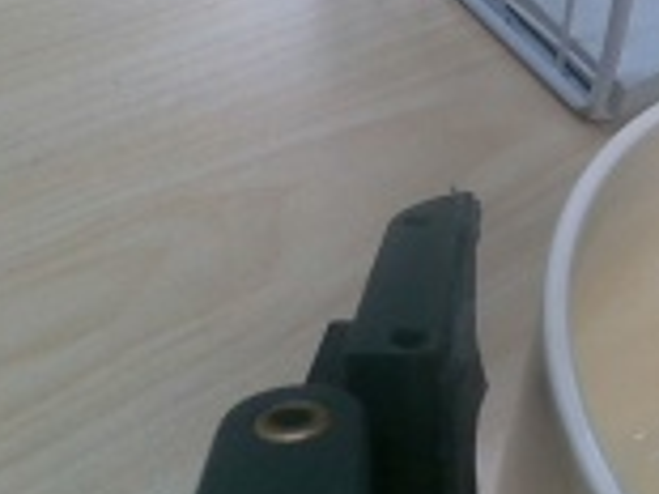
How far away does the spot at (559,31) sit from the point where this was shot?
22.5 centimetres or so.
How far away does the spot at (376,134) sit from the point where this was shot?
22.8 centimetres or so.
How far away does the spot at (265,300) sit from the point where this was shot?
20.0 centimetres or so.
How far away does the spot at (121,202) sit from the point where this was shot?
21.9 centimetres or so.
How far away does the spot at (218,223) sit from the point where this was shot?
21.3 centimetres or so.
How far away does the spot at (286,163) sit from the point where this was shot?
22.3 centimetres or so.
